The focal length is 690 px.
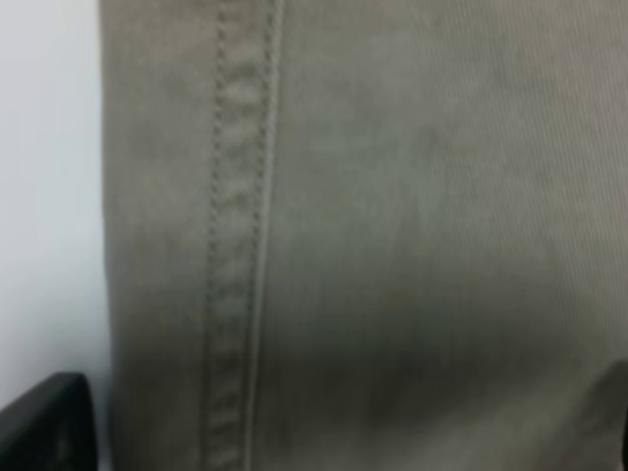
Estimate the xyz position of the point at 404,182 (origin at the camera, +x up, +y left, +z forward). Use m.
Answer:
(0.008, -0.014, 0.108)

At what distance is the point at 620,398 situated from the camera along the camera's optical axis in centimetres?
12.3

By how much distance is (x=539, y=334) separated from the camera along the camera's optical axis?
11.8cm

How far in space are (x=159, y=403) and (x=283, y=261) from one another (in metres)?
0.032

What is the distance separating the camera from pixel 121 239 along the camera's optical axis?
0.351 ft

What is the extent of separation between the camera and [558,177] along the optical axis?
0.360 feet

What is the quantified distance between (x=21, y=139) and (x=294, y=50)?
0.041 meters

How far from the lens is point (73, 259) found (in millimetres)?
108

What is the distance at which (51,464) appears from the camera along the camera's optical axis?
103 mm

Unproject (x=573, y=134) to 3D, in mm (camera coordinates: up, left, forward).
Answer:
(16, -40, 108)

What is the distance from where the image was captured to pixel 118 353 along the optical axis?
11.3 cm

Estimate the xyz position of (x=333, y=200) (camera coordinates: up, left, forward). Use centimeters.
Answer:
(0.5, -0.3, 10.8)

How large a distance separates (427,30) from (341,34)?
13 millimetres

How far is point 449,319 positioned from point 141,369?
0.168 ft

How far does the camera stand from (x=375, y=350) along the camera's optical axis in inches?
4.58

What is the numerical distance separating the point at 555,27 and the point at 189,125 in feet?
0.183

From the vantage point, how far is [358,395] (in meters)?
0.119

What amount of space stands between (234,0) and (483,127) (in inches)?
1.63
